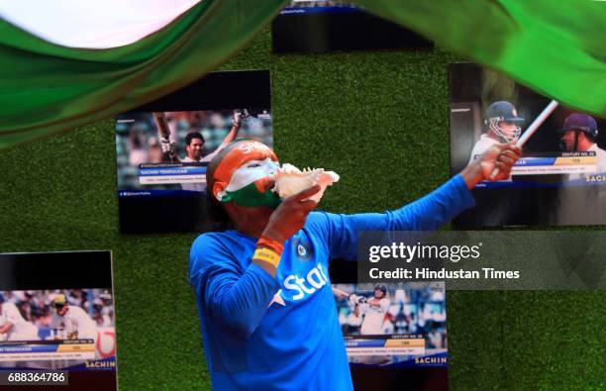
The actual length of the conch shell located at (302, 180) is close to 16 cm.
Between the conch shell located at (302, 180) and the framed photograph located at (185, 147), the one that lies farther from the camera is the framed photograph.
